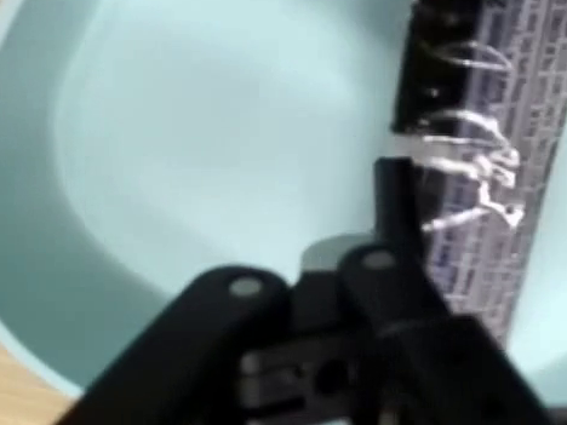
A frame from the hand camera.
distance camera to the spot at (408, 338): 3.9 inches.
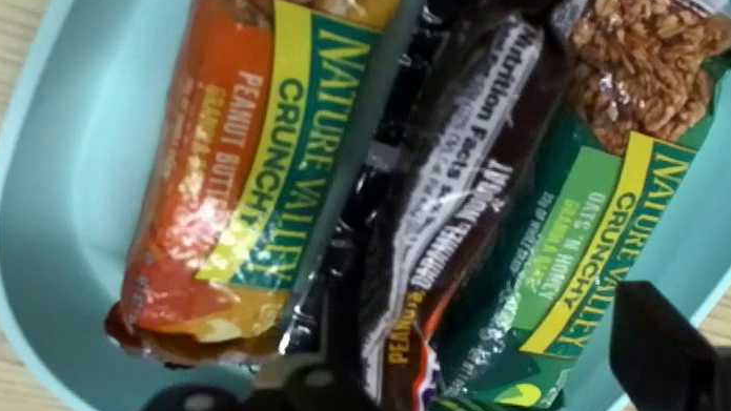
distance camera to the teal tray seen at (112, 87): 7.3 inches.
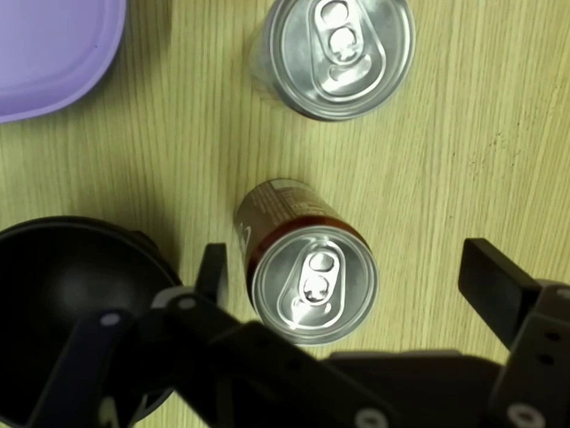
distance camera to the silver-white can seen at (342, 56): 6.3 inches.
